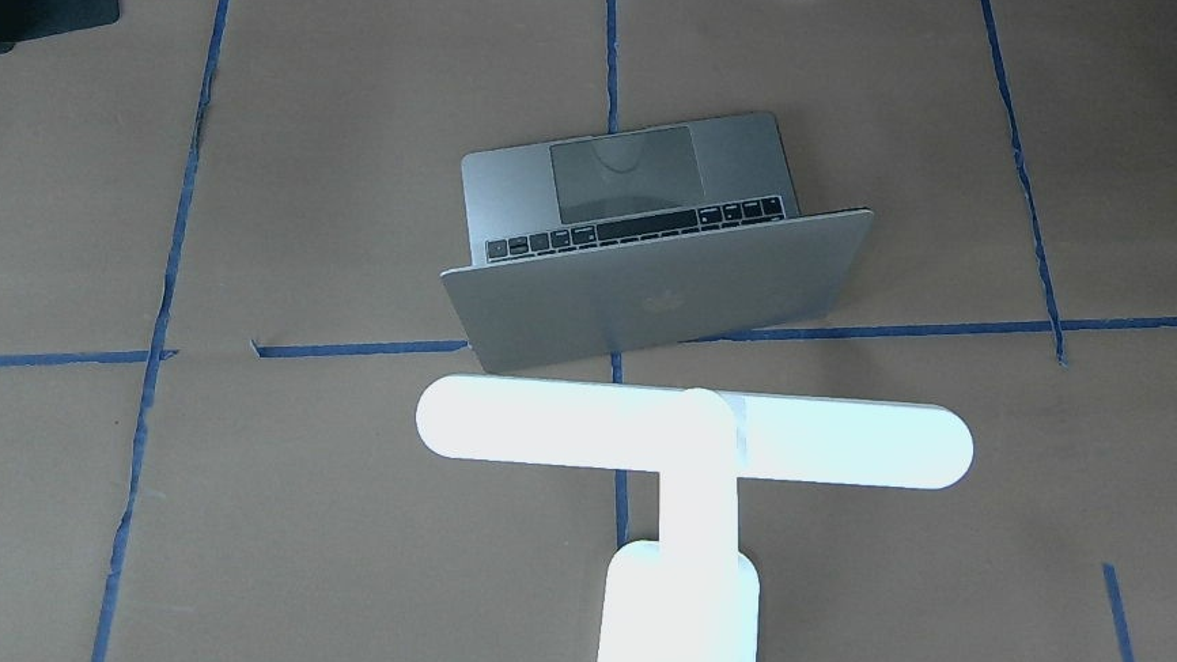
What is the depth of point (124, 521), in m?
0.755
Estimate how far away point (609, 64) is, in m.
0.957
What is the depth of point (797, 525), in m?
0.777
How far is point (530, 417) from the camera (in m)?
0.463
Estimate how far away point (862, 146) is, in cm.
92.9
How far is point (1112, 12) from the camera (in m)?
1.012
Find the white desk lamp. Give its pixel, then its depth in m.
(678, 609), 0.423 m
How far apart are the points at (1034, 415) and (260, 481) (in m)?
0.661
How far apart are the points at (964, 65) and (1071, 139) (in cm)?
13.0
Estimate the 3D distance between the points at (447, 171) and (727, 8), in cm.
33.8
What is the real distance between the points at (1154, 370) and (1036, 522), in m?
0.185
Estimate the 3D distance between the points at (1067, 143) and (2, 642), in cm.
101.9
